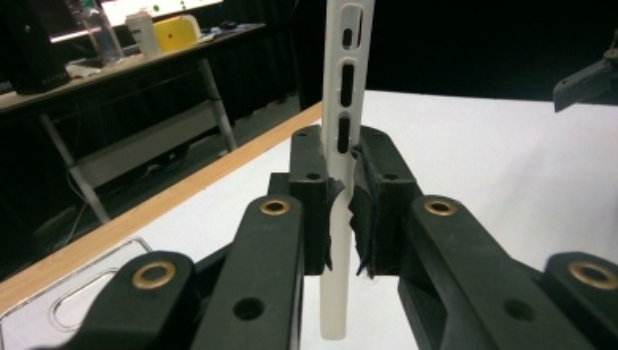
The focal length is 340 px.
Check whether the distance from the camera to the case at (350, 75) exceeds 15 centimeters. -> No.
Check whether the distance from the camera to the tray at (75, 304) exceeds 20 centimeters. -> Yes.
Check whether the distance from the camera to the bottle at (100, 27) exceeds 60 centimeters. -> Yes.
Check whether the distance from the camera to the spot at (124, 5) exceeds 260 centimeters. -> No.
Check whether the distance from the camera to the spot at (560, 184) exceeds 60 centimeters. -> No.
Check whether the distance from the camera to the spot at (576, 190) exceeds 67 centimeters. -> No.
